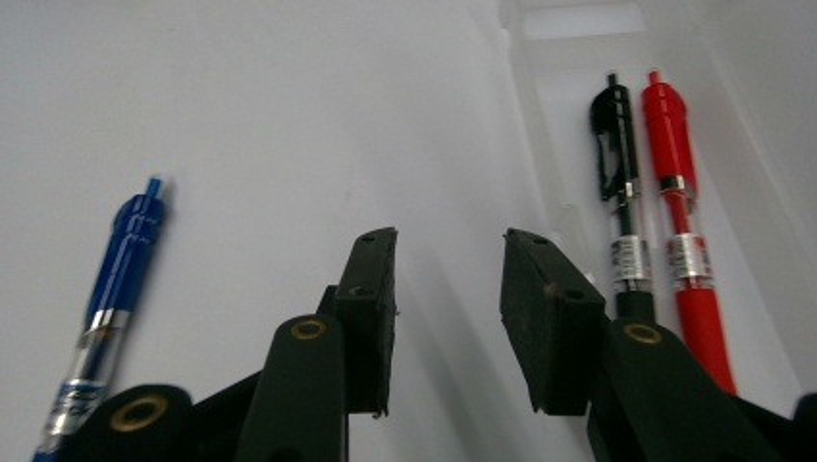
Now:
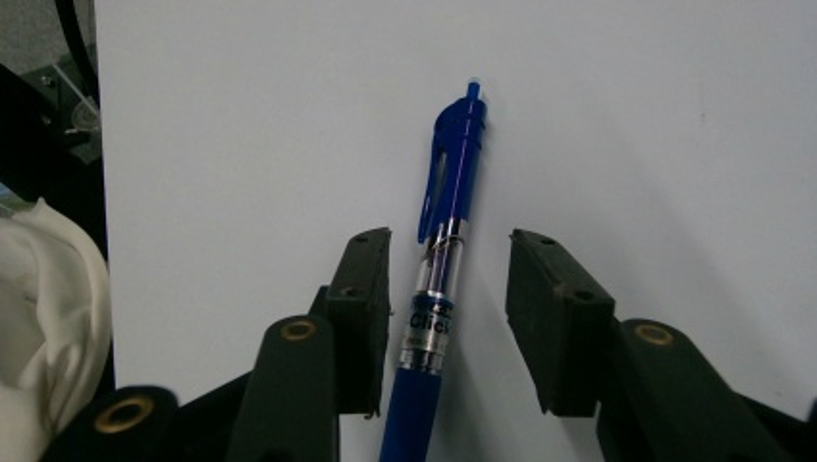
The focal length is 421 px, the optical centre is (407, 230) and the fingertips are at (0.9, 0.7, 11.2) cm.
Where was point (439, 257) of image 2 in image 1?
[91, 345]
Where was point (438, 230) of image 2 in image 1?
[94, 317]
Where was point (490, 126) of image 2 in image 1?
[173, 212]
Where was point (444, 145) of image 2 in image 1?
[114, 240]
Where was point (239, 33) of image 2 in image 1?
out of view
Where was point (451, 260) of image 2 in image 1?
[107, 348]
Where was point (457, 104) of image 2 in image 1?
[133, 200]
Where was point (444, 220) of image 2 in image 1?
[101, 312]
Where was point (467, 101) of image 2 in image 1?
[143, 197]
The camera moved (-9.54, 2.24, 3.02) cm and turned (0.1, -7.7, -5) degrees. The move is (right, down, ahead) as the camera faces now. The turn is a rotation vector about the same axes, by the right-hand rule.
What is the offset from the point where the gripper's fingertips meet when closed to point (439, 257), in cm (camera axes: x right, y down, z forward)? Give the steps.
Match in image 1: (91, 345)
Lens distortion: small
Without the rotation = (91, 345) rotated by (-0.1, 7.7, 5) degrees = (164, 313)
Parallax in x = 164 - 439 = -275 px
Pixels from centre = 164 - 407 = -243 px
Depth = (focal length * move right - pixels from centre * move ahead) / parallax = (421 * (-9.54) - (-243) * 3.02) / (-275) = (-4016.34 - (-733.86)) / (-275) = -3282.48 / (-275) = 11.9 cm
Right of the camera = (x - centre x) * depth / focal length = (439 - 407) * 11.9 / 421 = 0.9 cm
Down from the camera = (y - centre y) * depth / focal length = (257 - 230) * 11.9 / 421 = 0.8 cm
From the fingertips = (right, down, depth) - fingertips = (0.9, 0.8, 11.9) - (0.9, 0.7, 11.2) = (0.0, 0.1, 0.7) cm
Between the fingers? maybe
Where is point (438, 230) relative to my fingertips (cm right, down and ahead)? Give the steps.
Match in image 1: (94, 317)
Lens distortion: small
Without the rotation = (94, 317) rotated by (-0.1, 7.7, 5) degrees = (169, 287)
Parallax in x = 169 - 438 = -269 px
Pixels from centre = 169 - 407 = -238 px
Depth = (focal length * move right - pixels from centre * move ahead) / parallax = (421 * (-9.54) - (-238) * 3.02) / (-269) = (-4016.34 - (-718.76)) / (-269) = -3297.58 / (-269) = 12.3 cm
Right of the camera = (x - centre x) * depth / focal length = (438 - 407) * 12.3 / 421 = 0.9 cm
Down from the camera = (y - centre y) * depth / focal length = (230 - 230) * 12.3 / 421 = 0.0 cm
From the fingertips = (right, down, depth) - fingertips = (0.9, 0.0, 12.3) - (0.9, 0.7, 11.2) = (0.0, -0.7, 1.1) cm
Between the fingers? maybe
